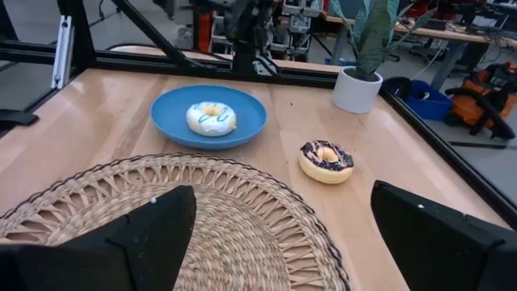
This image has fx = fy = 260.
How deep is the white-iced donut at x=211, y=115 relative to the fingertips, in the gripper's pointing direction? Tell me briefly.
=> Around 31 centimetres forward.
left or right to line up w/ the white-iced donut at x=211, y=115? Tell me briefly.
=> For the white-iced donut at x=211, y=115, it's left.
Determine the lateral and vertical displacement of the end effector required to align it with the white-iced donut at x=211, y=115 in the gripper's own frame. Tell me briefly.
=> Move the gripper 9 centimetres left and 5 centimetres down.
